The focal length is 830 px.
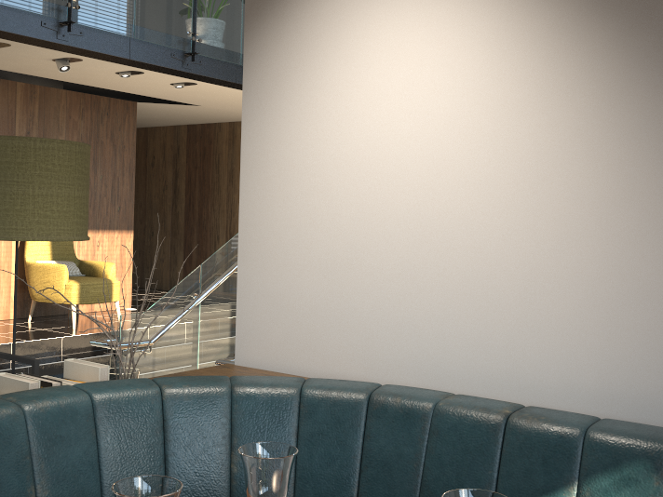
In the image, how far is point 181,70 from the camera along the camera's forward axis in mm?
8157

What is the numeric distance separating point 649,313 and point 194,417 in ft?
3.49

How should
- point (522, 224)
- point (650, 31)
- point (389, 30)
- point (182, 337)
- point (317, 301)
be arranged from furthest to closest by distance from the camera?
point (182, 337), point (317, 301), point (389, 30), point (522, 224), point (650, 31)

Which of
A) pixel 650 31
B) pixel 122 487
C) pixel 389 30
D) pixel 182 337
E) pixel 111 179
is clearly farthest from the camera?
pixel 111 179

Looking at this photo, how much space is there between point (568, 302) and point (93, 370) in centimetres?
126

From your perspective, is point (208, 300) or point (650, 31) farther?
point (208, 300)

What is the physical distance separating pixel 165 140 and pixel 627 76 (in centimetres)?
1215

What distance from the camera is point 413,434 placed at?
1.92 metres

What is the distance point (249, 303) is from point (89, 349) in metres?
6.38

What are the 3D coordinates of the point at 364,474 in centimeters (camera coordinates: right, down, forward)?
(8, 53, 195)

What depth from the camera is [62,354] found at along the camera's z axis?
812 centimetres

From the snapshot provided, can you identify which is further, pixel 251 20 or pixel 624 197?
pixel 251 20

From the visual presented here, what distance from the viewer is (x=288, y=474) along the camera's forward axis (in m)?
1.34

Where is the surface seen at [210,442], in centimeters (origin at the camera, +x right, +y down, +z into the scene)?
(-29, 46, 198)

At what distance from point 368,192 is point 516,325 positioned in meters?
0.53

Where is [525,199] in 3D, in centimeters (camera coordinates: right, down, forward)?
(46, -12, 197)

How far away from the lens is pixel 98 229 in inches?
402

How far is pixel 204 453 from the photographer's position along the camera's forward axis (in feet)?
6.46

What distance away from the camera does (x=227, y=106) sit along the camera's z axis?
1085 cm

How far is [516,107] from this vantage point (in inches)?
78.0

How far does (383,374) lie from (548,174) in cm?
68

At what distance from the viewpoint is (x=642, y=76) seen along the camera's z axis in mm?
1814
